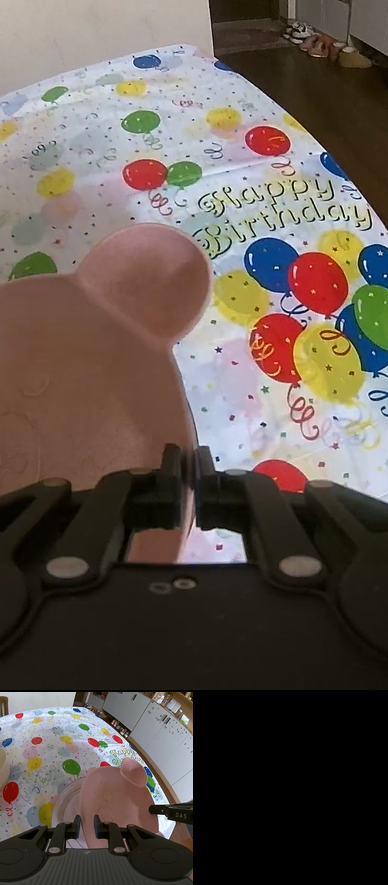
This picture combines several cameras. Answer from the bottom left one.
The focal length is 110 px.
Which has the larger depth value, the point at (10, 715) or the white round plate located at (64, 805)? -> the point at (10, 715)
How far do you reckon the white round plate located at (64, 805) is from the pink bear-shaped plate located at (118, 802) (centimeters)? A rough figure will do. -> about 10 centimeters
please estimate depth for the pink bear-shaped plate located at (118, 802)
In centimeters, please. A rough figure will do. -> about 21 centimeters
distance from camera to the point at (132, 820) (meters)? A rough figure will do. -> about 0.21 meters
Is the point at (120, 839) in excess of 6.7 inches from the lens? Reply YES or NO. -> NO
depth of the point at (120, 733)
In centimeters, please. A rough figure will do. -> about 205 centimeters
